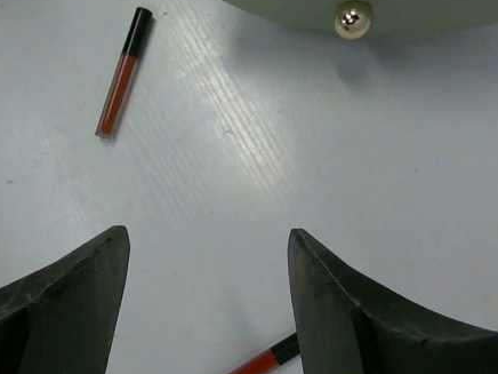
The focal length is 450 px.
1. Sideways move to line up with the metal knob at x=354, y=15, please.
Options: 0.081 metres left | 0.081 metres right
0.081 metres right
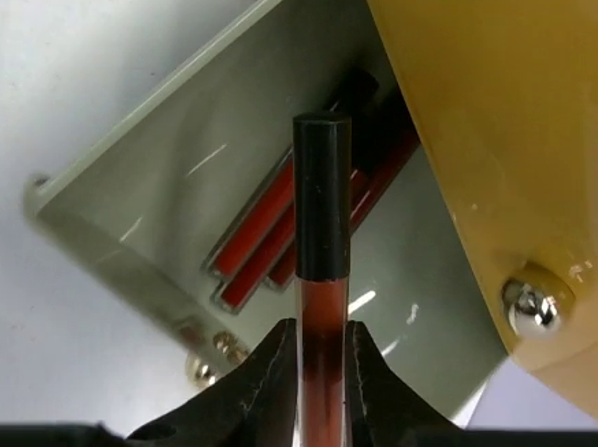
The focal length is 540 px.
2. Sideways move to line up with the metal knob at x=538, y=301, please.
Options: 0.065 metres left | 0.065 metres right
0.065 metres right
